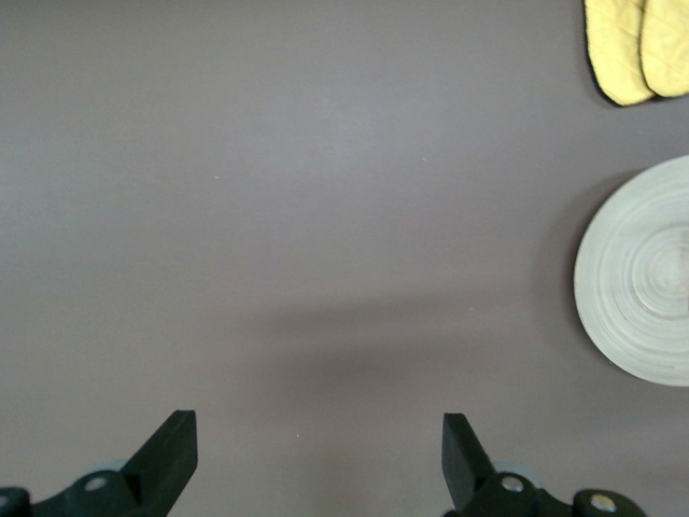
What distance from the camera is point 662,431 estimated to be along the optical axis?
59.1 centimetres

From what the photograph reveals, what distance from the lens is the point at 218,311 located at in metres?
0.589

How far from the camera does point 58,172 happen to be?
22.52 inches

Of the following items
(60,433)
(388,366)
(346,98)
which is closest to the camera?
(346,98)

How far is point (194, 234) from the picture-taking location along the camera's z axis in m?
0.576

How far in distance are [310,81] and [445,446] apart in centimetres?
50.5

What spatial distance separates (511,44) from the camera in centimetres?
52.7

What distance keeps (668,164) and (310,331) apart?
50.3 cm

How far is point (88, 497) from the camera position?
3.87 inches

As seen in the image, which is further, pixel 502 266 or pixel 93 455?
pixel 93 455

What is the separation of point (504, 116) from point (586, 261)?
0.706 ft

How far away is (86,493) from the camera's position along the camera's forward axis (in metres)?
0.100

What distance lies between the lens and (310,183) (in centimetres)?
55.9

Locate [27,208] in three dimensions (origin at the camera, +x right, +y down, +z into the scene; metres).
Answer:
(-0.450, -0.077, 0.581)

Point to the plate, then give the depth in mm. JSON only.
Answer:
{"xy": [646, 280], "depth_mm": 548}

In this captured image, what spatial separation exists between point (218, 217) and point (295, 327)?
7.36 inches

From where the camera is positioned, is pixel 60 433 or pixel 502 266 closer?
pixel 502 266

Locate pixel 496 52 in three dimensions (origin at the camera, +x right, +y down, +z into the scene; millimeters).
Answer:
(190, -270, 529)
